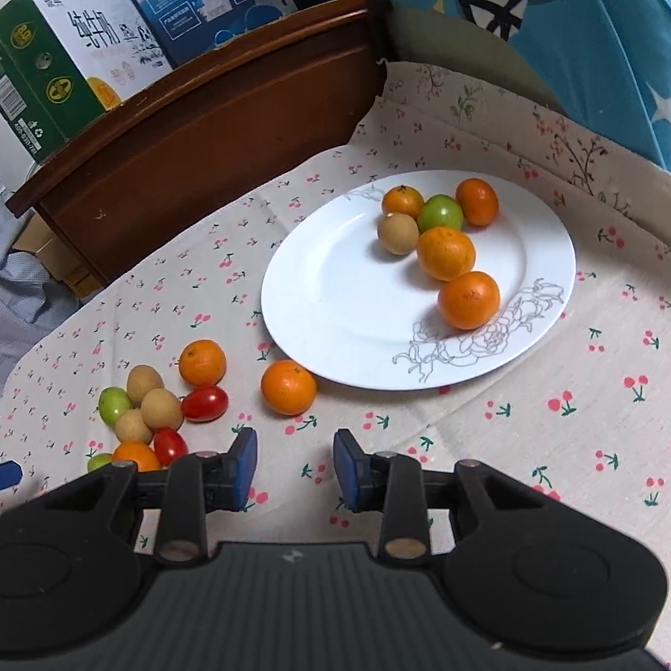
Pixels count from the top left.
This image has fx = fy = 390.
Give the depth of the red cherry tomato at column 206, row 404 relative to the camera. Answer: 22.5 centimetres
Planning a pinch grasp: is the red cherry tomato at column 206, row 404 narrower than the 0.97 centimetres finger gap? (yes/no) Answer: no
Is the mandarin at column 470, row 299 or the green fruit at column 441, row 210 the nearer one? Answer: the mandarin
